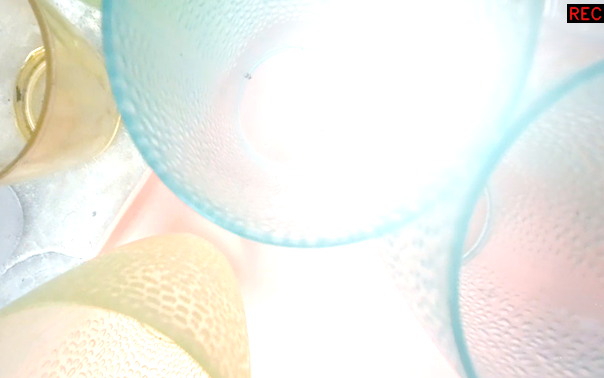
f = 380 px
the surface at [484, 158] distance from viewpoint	8 centimeters.
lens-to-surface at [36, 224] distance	18 centimeters.
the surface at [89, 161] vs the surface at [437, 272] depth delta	11 centimeters.
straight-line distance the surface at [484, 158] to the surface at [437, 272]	2 centimeters.
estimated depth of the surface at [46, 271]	19 centimeters.
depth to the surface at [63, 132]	12 centimeters.
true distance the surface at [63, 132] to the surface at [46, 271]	10 centimeters.
